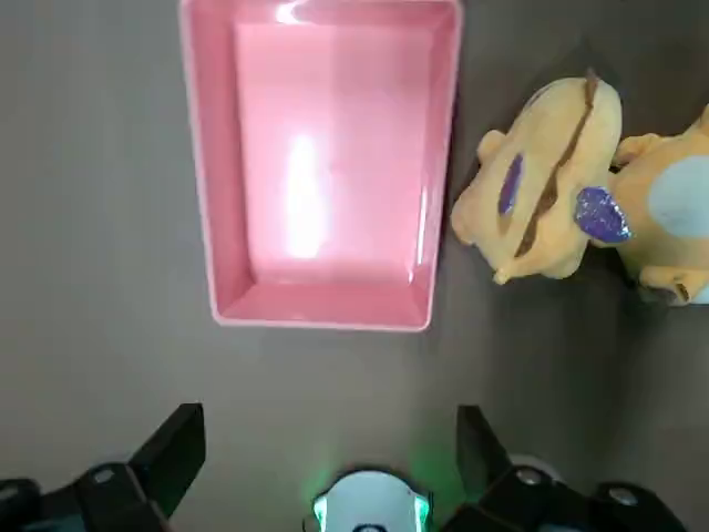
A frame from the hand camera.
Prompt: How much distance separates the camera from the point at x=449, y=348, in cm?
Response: The camera is 59.6 centimetres from the point at x=449, y=348.

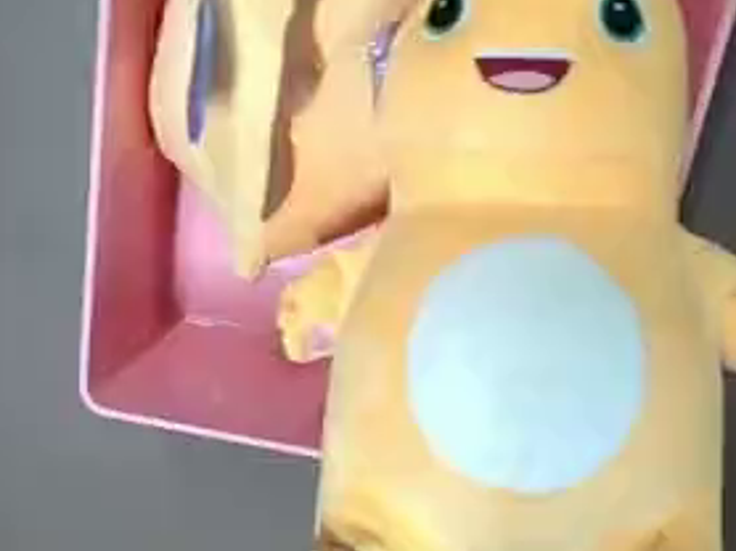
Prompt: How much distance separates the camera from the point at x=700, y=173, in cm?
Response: The camera is 51.1 centimetres from the point at x=700, y=173.

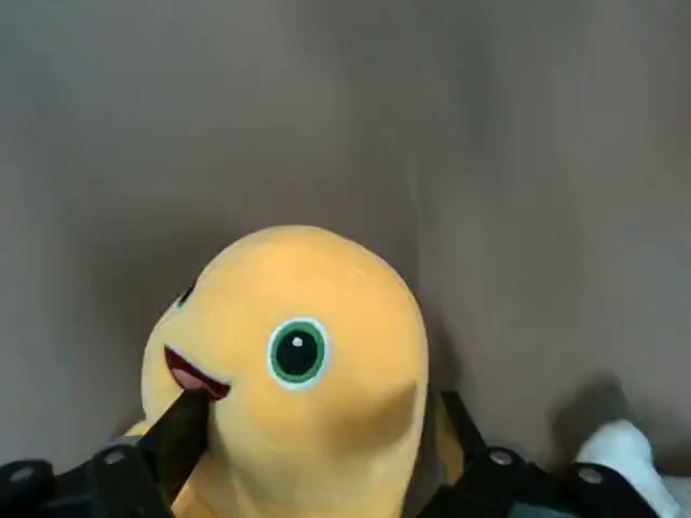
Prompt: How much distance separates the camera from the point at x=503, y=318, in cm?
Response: The camera is 24.5 centimetres from the point at x=503, y=318.

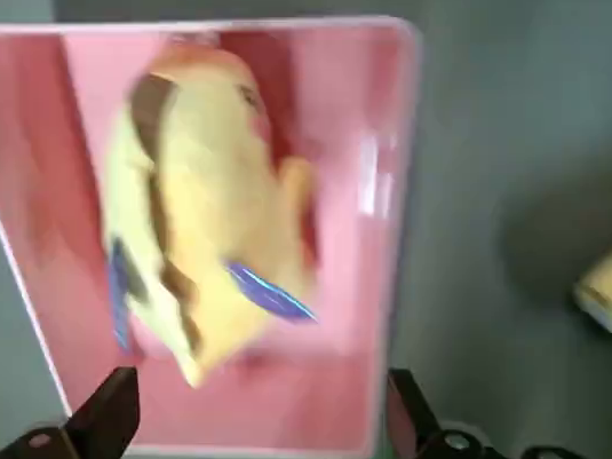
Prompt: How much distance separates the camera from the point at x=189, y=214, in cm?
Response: The camera is 21.0 centimetres from the point at x=189, y=214.

